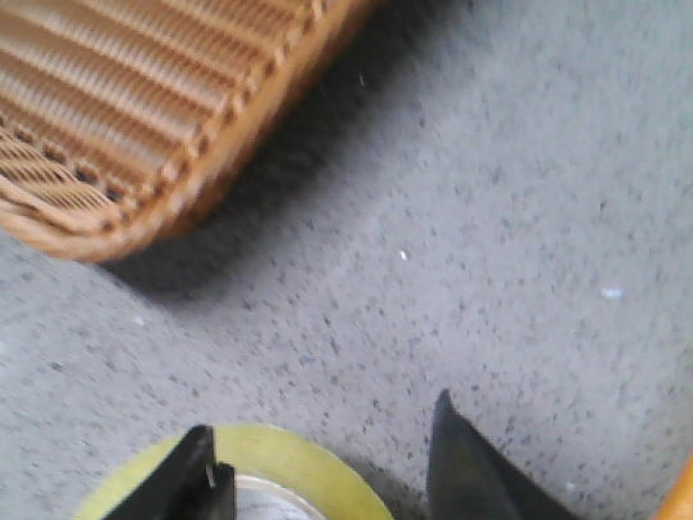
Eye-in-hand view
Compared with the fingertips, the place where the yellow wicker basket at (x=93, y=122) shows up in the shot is higher.
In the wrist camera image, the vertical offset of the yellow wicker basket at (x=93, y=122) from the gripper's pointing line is 42mm up.
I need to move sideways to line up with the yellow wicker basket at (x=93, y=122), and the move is 106mm to the left.
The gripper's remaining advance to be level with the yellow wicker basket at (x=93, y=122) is 204mm.
